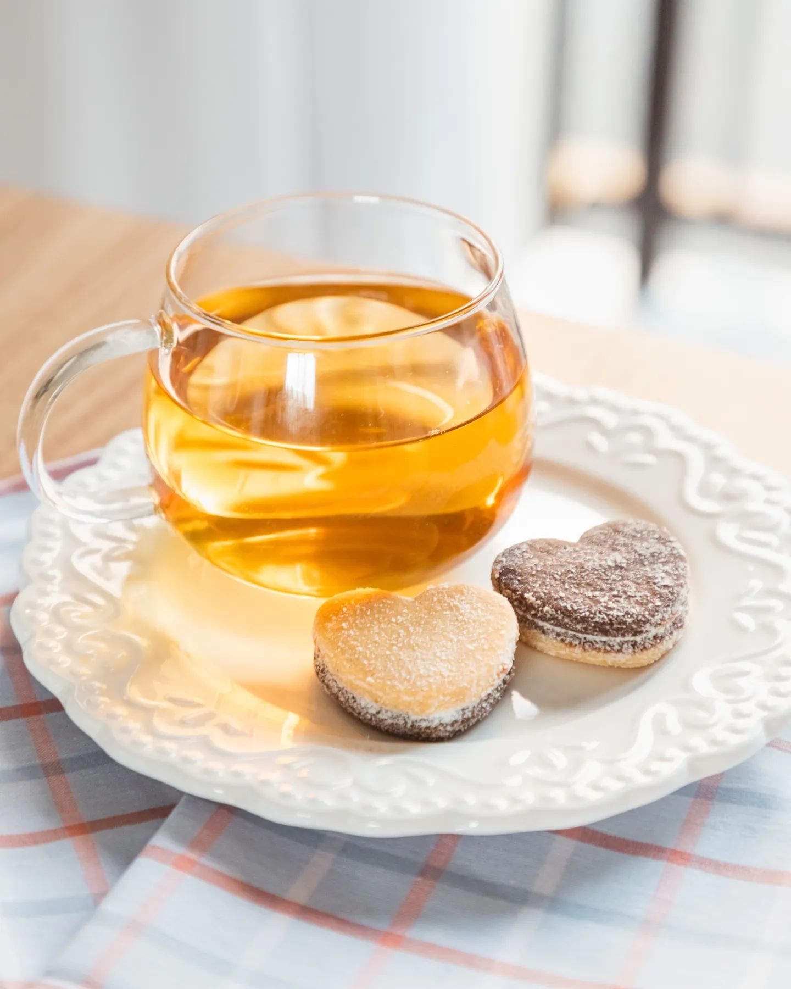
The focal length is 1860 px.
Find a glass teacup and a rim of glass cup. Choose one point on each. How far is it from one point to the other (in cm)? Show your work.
Glass teacup: pixel (319, 395), depth ≈ 42.0 cm
Rim of glass cup: pixel (334, 340), depth ≈ 40.3 cm
Offset in the image plane ≈ 1.2 cm
Depth offset = 42.0 − 40.3 = 1.7 cm
Distance = √(offset in the image plane² + depth offset²) = √(1.2² + 1.7²) = 2.1 cm
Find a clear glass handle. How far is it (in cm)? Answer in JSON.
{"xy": [43, 409], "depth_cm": 43.5}
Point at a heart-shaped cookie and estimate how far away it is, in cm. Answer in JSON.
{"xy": [416, 657], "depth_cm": 40.3}
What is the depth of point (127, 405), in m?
0.56
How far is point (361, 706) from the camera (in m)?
0.40
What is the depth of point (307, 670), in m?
0.43
